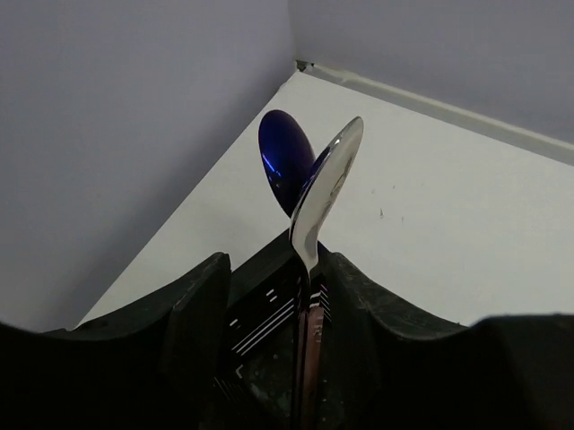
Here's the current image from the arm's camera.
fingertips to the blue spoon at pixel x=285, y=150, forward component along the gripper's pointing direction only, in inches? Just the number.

1.6

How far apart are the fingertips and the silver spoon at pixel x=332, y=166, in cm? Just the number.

4.5

